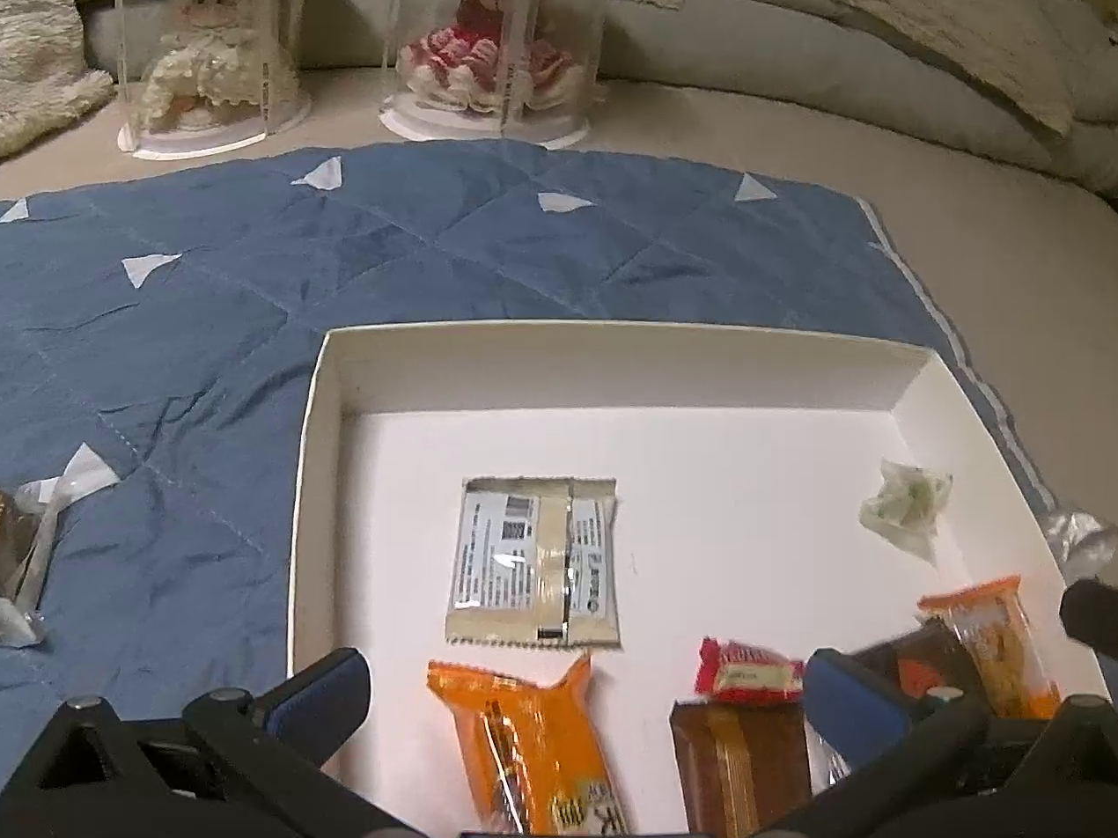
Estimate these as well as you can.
nearer item, the white box at pixel 742,444 vs the beige snack packet at pixel 532,580: the beige snack packet
gripper opening for the beige snack packet at pixel 532,580: 6.5 cm
distance from camera to the blue quilt at pixel 38,345: 27.4 cm
